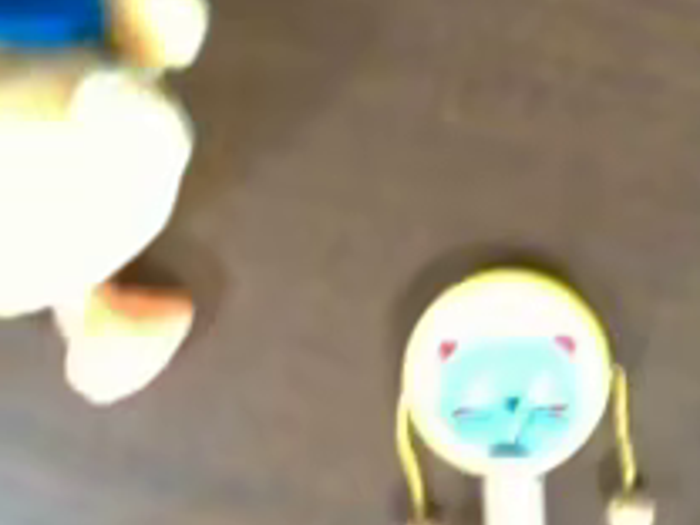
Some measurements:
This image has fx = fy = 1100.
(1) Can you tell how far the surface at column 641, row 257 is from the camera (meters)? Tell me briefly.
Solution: The surface at column 641, row 257 has a depth from the camera of 0.268 m.
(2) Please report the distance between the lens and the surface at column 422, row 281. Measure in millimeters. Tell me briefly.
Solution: The z-distance from the camera to the surface at column 422, row 281 is 281 mm.
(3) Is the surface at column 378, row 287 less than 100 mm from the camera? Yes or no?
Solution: No
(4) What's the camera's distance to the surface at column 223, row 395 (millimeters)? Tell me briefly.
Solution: The range from the camera to the surface at column 223, row 395 is 296 mm.
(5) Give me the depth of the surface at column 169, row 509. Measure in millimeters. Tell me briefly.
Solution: The z-distance from the camera to the surface at column 169, row 509 is 303 mm.
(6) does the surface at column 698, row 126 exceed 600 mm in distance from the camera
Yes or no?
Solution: No
